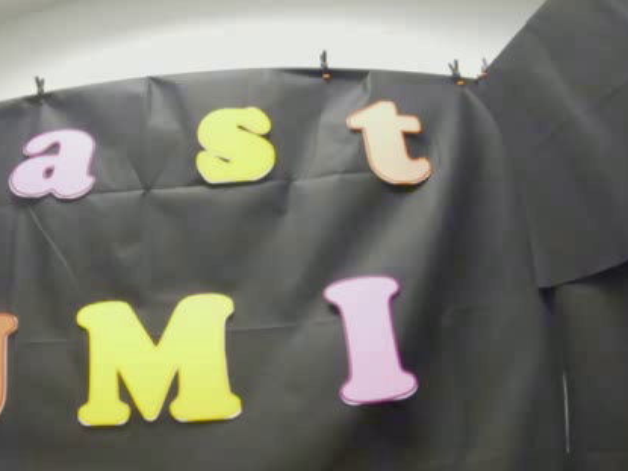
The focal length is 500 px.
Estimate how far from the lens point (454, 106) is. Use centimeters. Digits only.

136.2

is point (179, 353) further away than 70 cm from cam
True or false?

true

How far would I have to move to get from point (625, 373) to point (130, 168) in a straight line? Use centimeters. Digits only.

123.7

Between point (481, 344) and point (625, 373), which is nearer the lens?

point (625, 373)

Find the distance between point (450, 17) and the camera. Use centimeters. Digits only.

178.7

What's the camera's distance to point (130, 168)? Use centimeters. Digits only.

119.3

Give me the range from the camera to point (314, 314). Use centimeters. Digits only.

105.6

